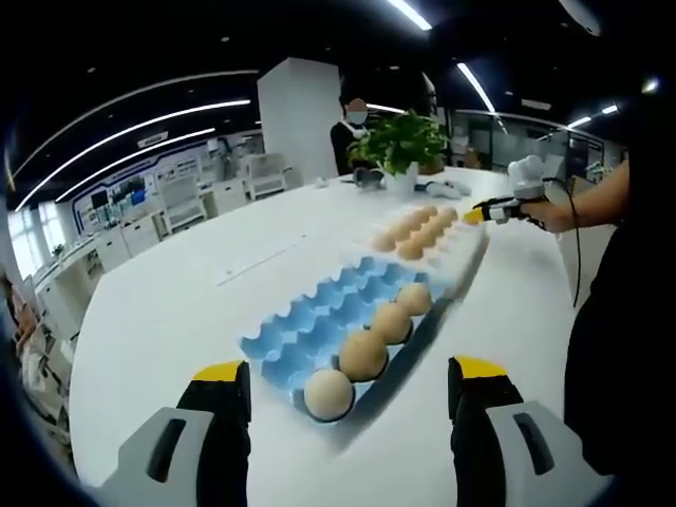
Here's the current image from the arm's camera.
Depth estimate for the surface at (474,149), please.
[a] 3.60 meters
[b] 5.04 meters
[b] 5.04 meters
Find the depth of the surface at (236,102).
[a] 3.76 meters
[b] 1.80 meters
[a] 3.76 meters
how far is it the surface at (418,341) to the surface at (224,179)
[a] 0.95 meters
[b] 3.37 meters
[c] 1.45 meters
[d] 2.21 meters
[b] 3.37 meters
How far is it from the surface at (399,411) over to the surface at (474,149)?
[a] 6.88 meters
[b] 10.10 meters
[a] 6.88 meters
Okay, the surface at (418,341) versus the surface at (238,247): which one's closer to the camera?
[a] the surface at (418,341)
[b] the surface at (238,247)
[a] the surface at (418,341)
